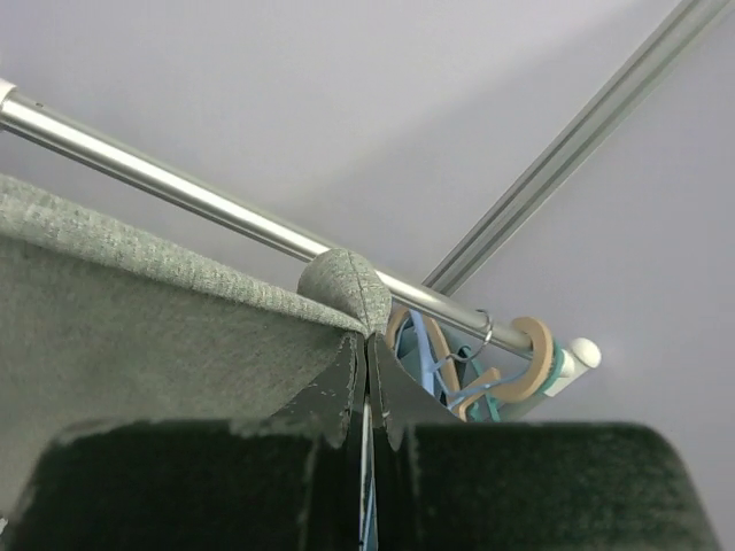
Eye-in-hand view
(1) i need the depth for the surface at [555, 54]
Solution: 46.1 cm.
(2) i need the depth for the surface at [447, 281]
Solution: 61.6 cm.
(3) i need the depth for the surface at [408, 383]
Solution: 9.5 cm.
